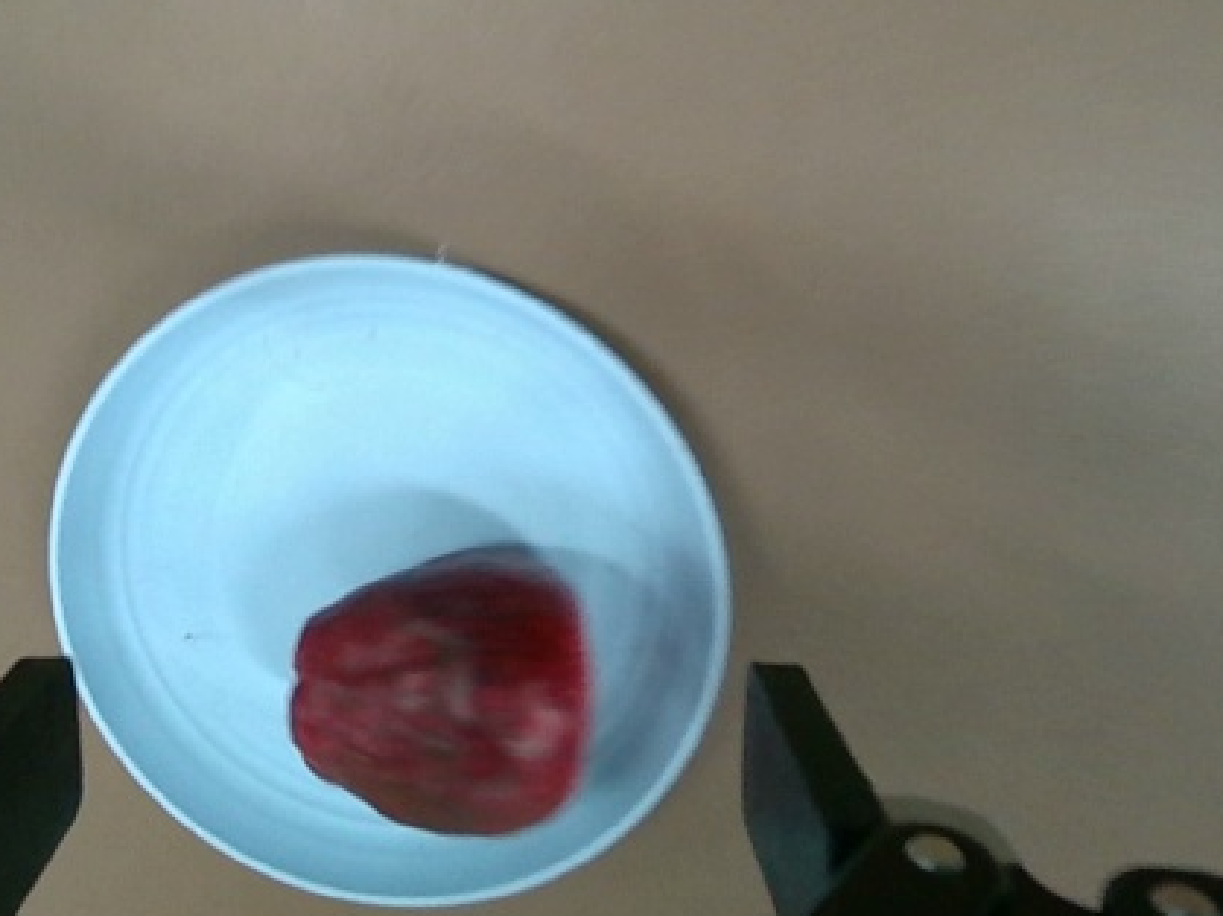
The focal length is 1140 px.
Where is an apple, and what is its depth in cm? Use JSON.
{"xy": [445, 692], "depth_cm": 28.9}
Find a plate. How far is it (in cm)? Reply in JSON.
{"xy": [269, 436], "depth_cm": 34.0}
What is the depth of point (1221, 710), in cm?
32.1
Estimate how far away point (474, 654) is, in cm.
29.1
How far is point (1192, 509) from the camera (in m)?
0.312
